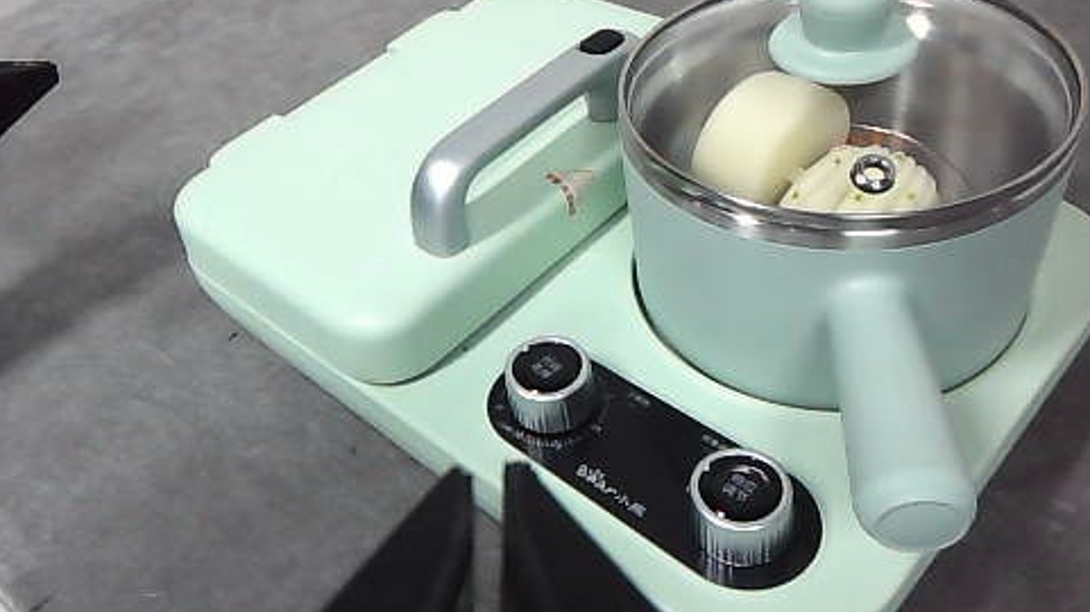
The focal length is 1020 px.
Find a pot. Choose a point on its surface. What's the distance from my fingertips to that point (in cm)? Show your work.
Where the fingertips would meet: pixel (490, 500), depth ≈ 12.3 cm
Pot: pixel (830, 309), depth ≈ 33.1 cm
Ahead = object depth - fingertip depth = 33.1 - 12.3 = 20.8 cm
Right of the fingertips ≈ 11.2 cm
Down from the fingertips ≈ -1.2 cm
Straight-line distance = √(ahead² + right² + down²) = √(20.8² + 11.2² + (-1.2)²) = 23.7 cm
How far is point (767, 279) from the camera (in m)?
0.339
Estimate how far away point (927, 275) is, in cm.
32.5
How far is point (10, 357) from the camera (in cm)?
54.5
